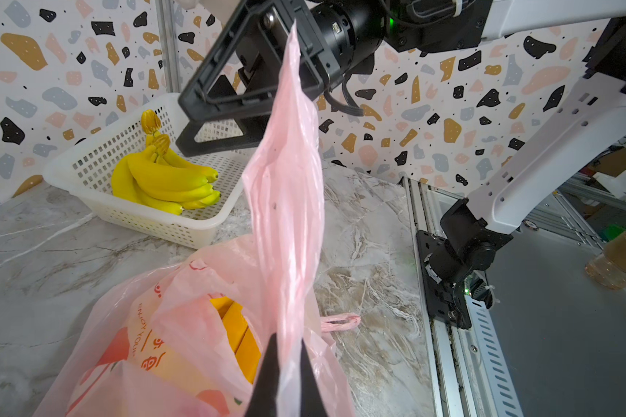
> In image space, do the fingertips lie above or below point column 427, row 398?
Above
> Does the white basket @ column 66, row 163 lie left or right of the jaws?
Left
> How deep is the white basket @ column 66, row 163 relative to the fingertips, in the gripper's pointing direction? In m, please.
Around 0.287 m
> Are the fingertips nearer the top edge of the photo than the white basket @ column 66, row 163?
No
